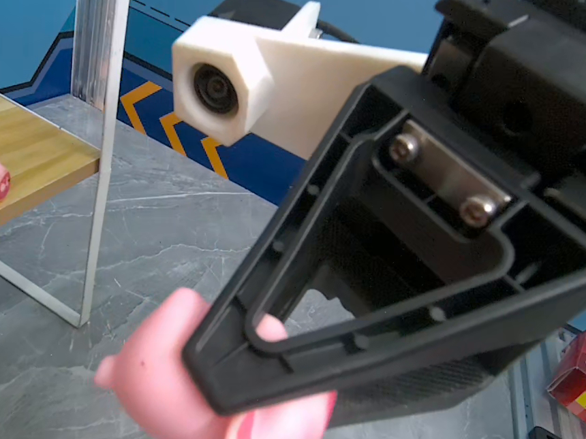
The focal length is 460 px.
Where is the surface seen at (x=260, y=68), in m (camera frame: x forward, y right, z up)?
(0.156, -0.012, 0.047)

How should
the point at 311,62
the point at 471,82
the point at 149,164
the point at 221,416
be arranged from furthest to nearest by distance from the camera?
the point at 149,164
the point at 311,62
the point at 471,82
the point at 221,416

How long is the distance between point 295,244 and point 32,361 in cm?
33.0

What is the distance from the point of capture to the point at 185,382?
88 mm

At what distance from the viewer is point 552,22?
11.3cm

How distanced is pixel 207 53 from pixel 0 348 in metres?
0.313

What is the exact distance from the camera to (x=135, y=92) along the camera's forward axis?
2.453 ft

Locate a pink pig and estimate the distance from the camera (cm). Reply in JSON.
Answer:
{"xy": [203, 414], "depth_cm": 8.6}

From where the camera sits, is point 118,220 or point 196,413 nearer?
point 196,413

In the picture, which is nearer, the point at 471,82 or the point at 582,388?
the point at 471,82

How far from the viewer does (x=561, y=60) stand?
10.5 centimetres

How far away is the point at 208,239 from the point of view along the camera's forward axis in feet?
1.796

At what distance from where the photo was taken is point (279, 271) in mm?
101

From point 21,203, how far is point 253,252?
0.642 feet

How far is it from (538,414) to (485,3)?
1.722ft

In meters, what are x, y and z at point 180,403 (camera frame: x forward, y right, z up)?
(0.086, -0.023, -0.034)

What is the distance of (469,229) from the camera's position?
0.359 ft

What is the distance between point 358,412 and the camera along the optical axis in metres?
0.119
